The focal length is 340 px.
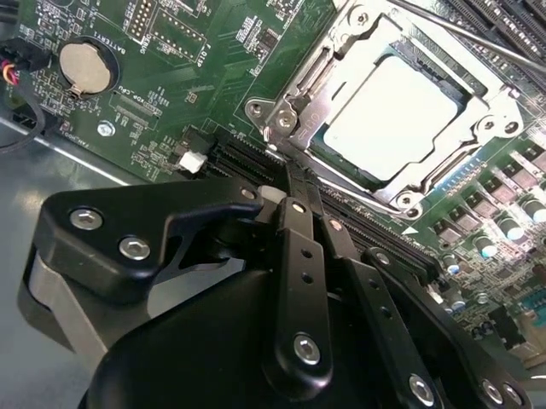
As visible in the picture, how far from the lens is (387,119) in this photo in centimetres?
13.6

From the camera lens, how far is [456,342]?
0.09 m

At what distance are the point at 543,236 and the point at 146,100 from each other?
0.682 ft

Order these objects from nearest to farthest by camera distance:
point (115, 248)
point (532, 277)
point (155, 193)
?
point (115, 248)
point (155, 193)
point (532, 277)

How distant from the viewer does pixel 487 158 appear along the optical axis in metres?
0.15

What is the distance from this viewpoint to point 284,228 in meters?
0.10

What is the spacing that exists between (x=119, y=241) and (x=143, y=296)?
0.01 metres

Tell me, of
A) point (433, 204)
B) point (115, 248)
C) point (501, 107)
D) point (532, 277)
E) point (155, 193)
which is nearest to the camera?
point (115, 248)

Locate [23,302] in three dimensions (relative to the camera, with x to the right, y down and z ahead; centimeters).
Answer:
(-5.7, 2.3, 7.7)

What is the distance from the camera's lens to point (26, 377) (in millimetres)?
235

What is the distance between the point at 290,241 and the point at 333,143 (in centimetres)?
6.5

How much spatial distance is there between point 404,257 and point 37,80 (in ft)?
0.64

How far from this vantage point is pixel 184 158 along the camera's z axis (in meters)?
0.14

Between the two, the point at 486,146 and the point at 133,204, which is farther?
the point at 486,146

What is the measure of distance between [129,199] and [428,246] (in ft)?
0.52

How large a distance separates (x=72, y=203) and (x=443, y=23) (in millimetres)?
133

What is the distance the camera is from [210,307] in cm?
7.0

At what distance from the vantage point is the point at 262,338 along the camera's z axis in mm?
68

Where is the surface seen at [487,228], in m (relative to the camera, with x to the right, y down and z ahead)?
(0.112, 0.013, 0.174)

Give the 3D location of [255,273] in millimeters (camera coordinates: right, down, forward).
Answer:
(-4, 18, 86)

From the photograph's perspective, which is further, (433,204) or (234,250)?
(433,204)

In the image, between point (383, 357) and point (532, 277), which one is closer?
point (383, 357)

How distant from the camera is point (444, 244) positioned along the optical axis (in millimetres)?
182
